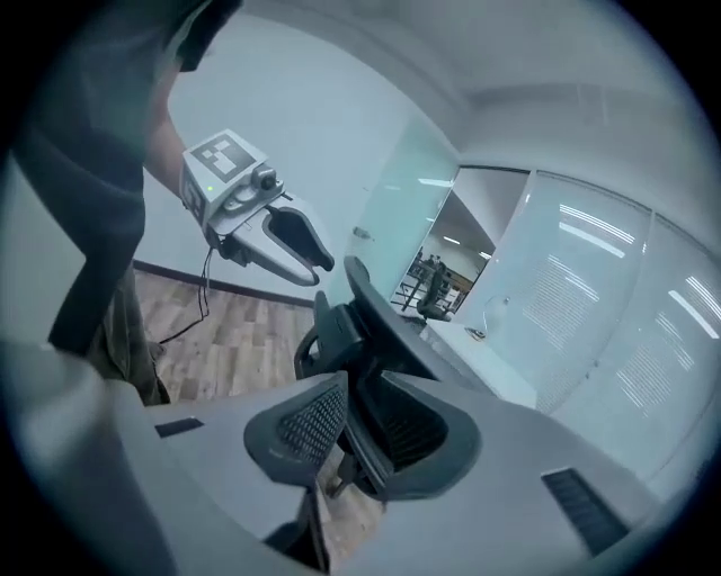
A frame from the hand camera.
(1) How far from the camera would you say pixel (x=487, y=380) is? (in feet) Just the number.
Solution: 2.2
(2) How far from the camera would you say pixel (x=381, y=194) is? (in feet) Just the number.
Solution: 5.1
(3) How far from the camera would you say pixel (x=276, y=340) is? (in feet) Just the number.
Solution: 4.1
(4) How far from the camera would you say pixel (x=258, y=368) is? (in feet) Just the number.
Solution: 3.2
